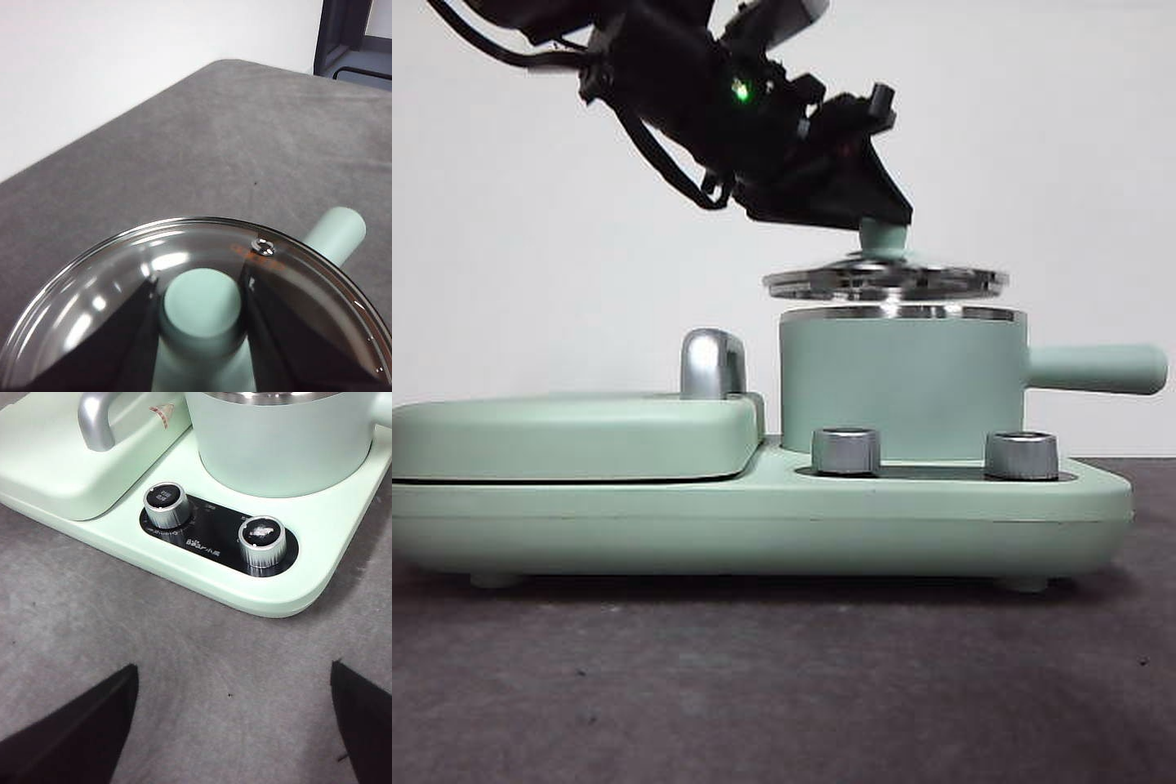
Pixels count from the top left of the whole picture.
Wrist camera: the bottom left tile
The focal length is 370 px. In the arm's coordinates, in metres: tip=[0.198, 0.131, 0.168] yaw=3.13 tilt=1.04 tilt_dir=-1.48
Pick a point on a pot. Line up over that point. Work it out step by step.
Pot: at (280, 441)
Where the gripper would land: (273, 772)
Offset right in the image ≈ 0.027 m
Offset up in the image ≈ 0.183 m
Image right, in the arm's axes = (cos(yaw), sin(yaw)) = (cos(3.13), sin(3.13)) = (-1.000, 0.012)
Image up, in the arm's axes = (-sin(yaw), cos(yaw)) = (-0.012, -1.000)
Move = offset right × image right + offset up × image up = 0.027 × (-1.000, 0.012) + 0.183 × (-0.012, -1.000) = (-0.029, -0.183) m
Goal = tip + move = (0.198, 0.131) + (-0.029, -0.183) = (0.169, -0.052) m
Distance to move = √((-0.029)² + (-0.183)²) = 0.185 m
Lined up before moving (within 0.02 m)? 0.185 ≥ 0.02, so no
